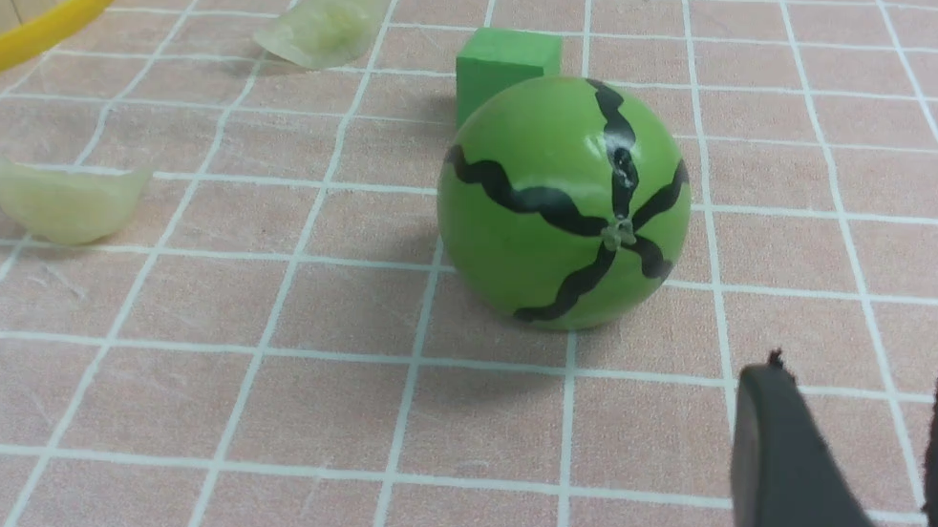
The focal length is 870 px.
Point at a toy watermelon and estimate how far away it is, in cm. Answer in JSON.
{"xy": [562, 190], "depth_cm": 22.3}
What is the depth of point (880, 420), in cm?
24.8
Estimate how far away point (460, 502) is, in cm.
23.0
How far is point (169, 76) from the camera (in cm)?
37.8
